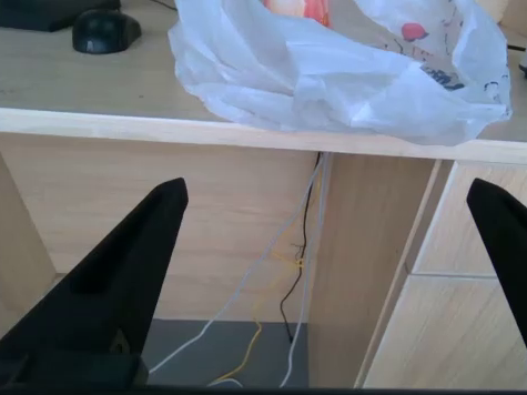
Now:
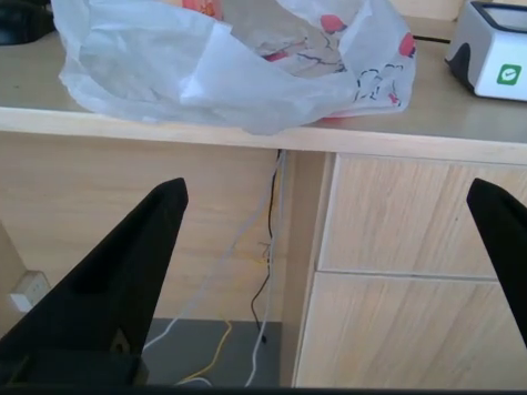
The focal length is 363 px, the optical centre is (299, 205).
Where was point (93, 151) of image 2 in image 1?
[133, 154]
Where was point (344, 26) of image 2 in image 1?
[425, 34]
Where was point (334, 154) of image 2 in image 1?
[450, 161]
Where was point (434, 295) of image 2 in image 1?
hidden
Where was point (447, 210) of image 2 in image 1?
out of view
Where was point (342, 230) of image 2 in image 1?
[440, 234]
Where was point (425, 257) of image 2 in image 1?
hidden
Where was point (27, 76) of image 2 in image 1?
[136, 84]
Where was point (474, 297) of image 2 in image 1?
out of view
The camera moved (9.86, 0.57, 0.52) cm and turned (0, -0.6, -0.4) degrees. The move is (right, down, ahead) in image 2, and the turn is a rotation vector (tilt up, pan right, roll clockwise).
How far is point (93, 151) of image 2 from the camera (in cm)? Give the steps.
In image 1: (133, 154)
Lens distortion: small
With the camera's turn undone = (133, 154) rotated by (0, 0.6, 0.4) degrees = (138, 153)
Shift in x = 138 - 93 = 45 px
Pixels from centre = 138 - 299 = -161 px
Depth = (focal length * move right - pixels from centre * move ahead) / shift = (363 * 9.86 - (-161) * 0.52) / 45 = (3579.18 - (-83.72)) / 45 = 3662.9 / 45 = 81.4 cm
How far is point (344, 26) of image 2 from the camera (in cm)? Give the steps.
In image 1: (425, 34)
Lens distortion: small
With the camera's turn undone = (425, 34) rotated by (0, 0.6, 0.4) degrees = (430, 34)
Shift in x = 430 - 344 = 86 px
Pixels from centre = 430 - 299 = 131 px
Depth = (focal length * move right - pixels from centre * move ahead) / shift = (363 * 9.86 - 131 * 0.52) / 86 = (3579.18 - 68.12) / 86 = 3511.06 / 86 = 40.8 cm
